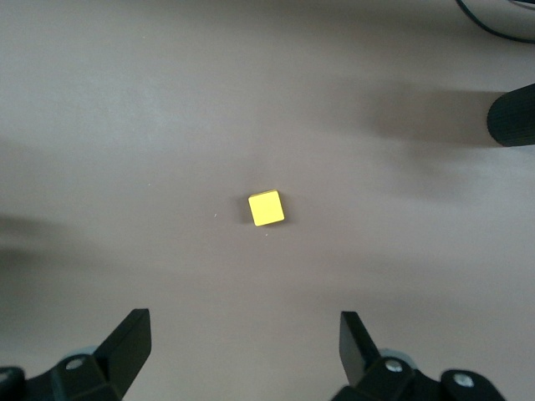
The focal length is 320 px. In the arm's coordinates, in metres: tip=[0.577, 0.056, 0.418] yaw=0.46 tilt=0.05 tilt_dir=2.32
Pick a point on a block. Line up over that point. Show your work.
Block: pixel (267, 209)
Spot straight below the gripper: (264, 222)
Offset right in the picture ≈ 0.007 m
Offset up in the picture ≈ 0.022 m
Picture right, in the arm's axes = (cos(yaw), sin(yaw)) = (cos(0.46), sin(0.46)) = (0.896, 0.444)
Picture up, in the arm's axes = (-sin(yaw), cos(yaw)) = (-0.444, 0.896)
Move = offset right × picture right + offset up × picture up = 0.007 × (0.896, 0.444) + 0.022 × (-0.444, 0.896) = (-0.003, 0.023) m
Target = tip + move = (0.577, 0.056) + (-0.003, 0.023) = (0.574, 0.079) m
Distance to move = √((-0.003)² + 0.023²) = 0.023 m
Already lined up (within 0.02 m)? 0.023 ≥ 0.02, so no
